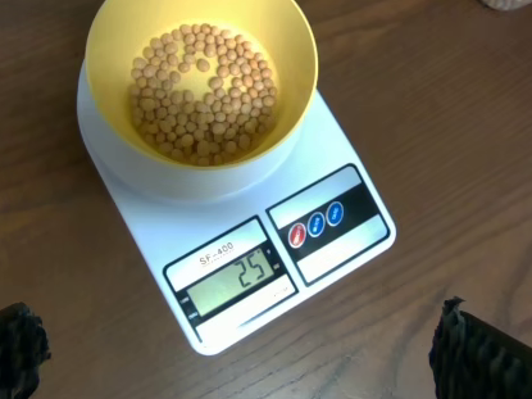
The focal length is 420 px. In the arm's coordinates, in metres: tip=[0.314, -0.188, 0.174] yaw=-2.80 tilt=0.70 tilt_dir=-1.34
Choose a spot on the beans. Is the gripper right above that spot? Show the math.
Beans: pixel (203, 117)
Going straight down, the gripper lands at: (213, 307)
Offset right in the picture ≈ -0.011 m
Offset up in the picture ≈ 0.108 m
Picture right, in the arm's axes = (cos(yaw), sin(yaw)) = (cos(-2.80), sin(-2.80)) = (-0.942, -0.335)
Picture up, in the arm's axes = (-sin(yaw), cos(yaw)) = (0.335, -0.942)
Move = offset right * picture right + offset up * picture up = -0.011 * (-0.942, -0.335) + 0.108 * (0.335, -0.942) = (0.047, -0.098) m
Goal = tip + move = (0.314, -0.188) + (0.047, -0.098) = (0.361, -0.286) m
Length of the move = sqrt(0.047^2 + (-0.098)^2) = 0.109 m
Lined up (within 0.02 m)? 0.109 >= 0.02, so no
